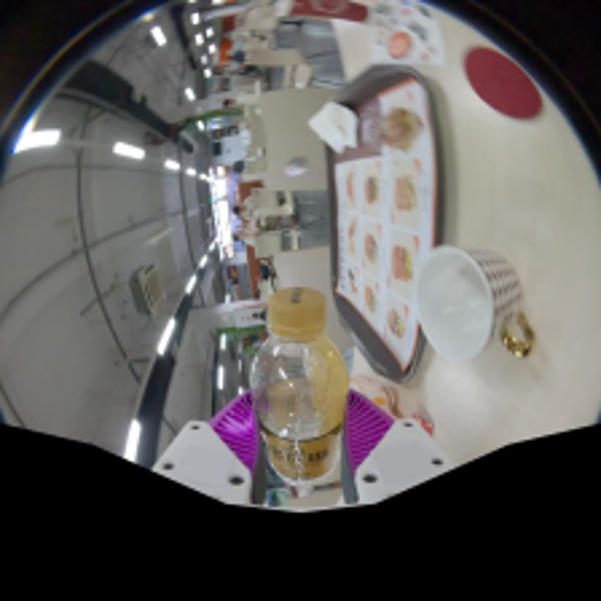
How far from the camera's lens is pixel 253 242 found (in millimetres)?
4016

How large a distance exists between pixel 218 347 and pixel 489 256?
7899mm

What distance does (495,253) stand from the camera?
132 mm

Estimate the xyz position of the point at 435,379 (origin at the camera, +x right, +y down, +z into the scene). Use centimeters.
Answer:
(15.9, 9.5, 23.3)

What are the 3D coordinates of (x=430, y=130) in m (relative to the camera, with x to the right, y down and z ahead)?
(0.119, -0.157, 0.146)

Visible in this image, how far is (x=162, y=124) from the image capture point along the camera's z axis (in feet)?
12.26

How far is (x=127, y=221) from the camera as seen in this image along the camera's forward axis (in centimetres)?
349.1

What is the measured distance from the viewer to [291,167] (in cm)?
52.8

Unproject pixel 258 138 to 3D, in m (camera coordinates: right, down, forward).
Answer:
(-0.271, -1.015, 1.203)

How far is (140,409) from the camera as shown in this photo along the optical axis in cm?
257.1

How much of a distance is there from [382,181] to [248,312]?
23.096 ft

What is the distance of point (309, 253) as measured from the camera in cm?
64.2

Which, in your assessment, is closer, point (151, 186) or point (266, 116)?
point (266, 116)

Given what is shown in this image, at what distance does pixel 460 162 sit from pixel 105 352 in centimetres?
419.3

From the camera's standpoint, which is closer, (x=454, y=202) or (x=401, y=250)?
(x=454, y=202)

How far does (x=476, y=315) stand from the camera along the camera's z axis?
0.12 meters

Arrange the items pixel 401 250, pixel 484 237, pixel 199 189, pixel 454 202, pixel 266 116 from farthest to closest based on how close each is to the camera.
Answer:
1. pixel 199 189
2. pixel 266 116
3. pixel 401 250
4. pixel 454 202
5. pixel 484 237

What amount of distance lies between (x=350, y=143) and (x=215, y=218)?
7485mm

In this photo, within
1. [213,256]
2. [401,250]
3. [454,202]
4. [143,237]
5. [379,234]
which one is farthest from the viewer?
[213,256]

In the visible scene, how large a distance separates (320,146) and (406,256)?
0.43m

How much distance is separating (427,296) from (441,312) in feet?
0.06

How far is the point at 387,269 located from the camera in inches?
11.77

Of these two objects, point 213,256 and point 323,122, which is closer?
point 323,122
